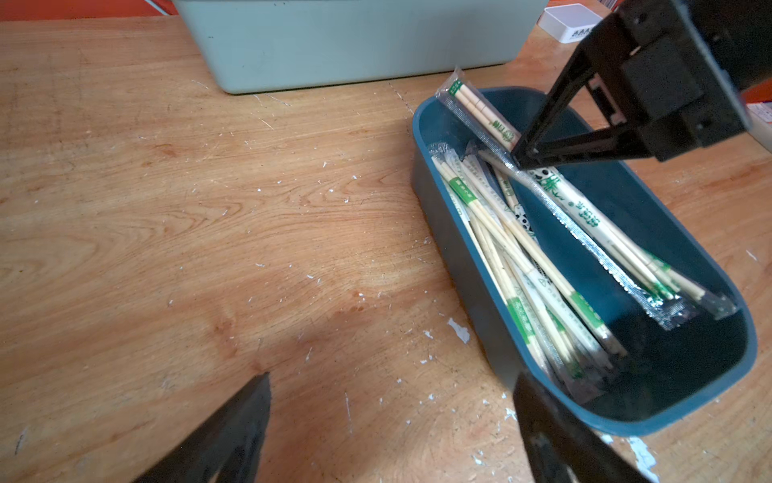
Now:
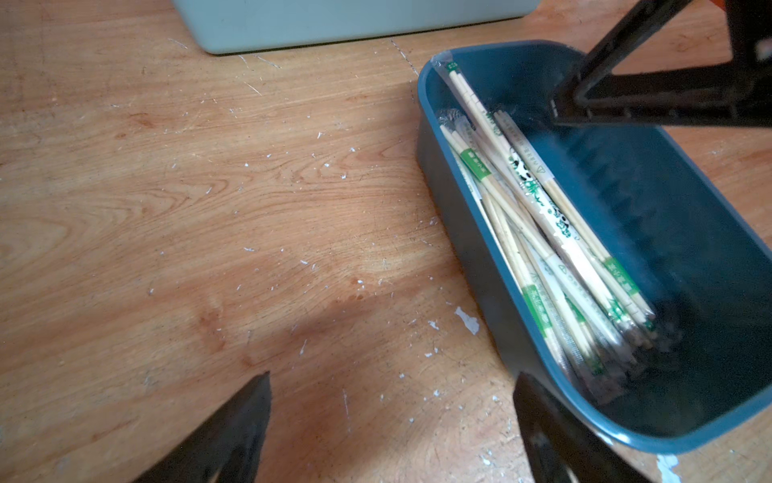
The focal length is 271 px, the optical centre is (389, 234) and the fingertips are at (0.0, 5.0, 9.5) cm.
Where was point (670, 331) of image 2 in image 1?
[642, 340]
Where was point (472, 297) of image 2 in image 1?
[463, 309]
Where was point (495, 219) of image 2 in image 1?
[481, 238]
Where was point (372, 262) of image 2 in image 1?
[371, 277]
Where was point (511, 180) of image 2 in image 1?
[495, 205]
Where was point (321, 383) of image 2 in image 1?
[325, 387]
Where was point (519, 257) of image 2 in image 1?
[504, 272]
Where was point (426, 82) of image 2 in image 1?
[420, 118]
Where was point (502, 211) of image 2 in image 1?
[487, 231]
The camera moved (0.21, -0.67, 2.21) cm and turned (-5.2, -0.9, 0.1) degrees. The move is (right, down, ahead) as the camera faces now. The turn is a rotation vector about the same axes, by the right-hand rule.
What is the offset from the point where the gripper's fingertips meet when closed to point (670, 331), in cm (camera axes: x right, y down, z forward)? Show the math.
In image 1: (642, 340)
Lens distortion: small
Without the rotation = (642, 340) rotated by (5.2, 0.9, -0.1) degrees = (642, 313)
Disparity in x = 642 - 670 = -28 px
Pixels from centre = 642 - 389 = 253 px
Depth = (focal length * move right - pixels from centre * move ahead) / disparity = (271 * 0.21 - 253 * 2.21) / (-28) = (56.91 - 559.13) / (-28) = -502.22 / (-28) = 17.9 cm
Right of the camera ≈ 18.7 cm
Down from the camera ≈ 6.1 cm
From the fingertips = (right, down, depth) - fingertips = (18.7, 6.1, 17.9) - (0.0, 5.0, 9.5) = (18.7, 1.1, 8.4) cm
Between the fingers? no
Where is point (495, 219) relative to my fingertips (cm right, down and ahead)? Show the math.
In image 1: (481, 238)
Lens distortion: small
Without the rotation = (481, 238) rotated by (5.2, 0.9, -0.1) degrees = (486, 213)
Disparity in x = 486 - 495 = -9 px, too small to triangulate
Depth ≈ 21.1 cm
Right of the camera = (x - centre x) * depth / focal length = (495 - 389) * 21.1 / 271 = 8.3 cm
Down from the camera = (y - centre y) * depth / focal length = (219 - 234) * 21.1 / 271 = -1.2 cm
From the fingertips = (right, down, depth) - fingertips = (8.3, -1.2, 21.1) - (0.0, 5.0, 9.5) = (8.3, -6.2, 11.6) cm
Between the fingers? no
